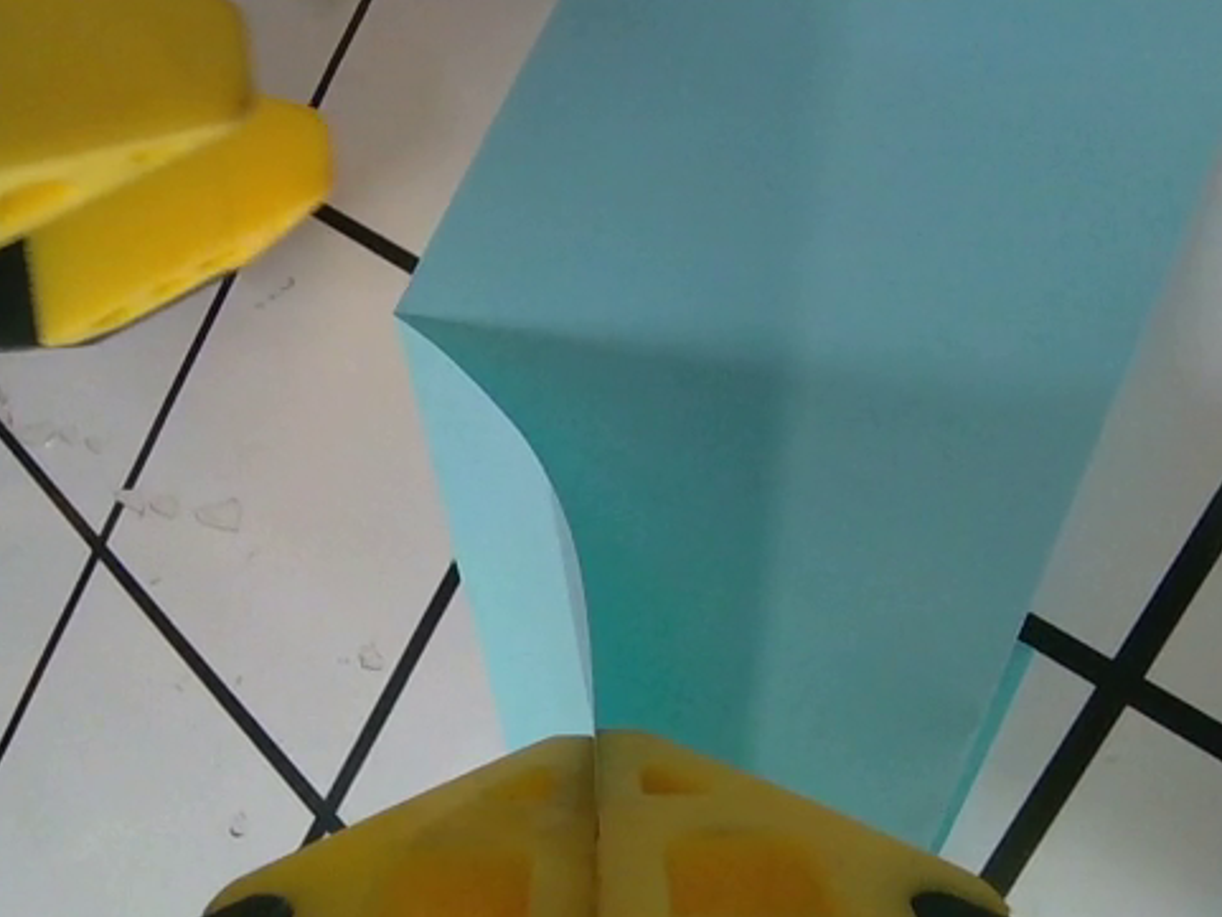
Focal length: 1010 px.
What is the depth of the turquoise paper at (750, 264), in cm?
14.8
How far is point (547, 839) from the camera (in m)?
0.071
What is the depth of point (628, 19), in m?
0.166
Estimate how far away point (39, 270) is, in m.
0.180
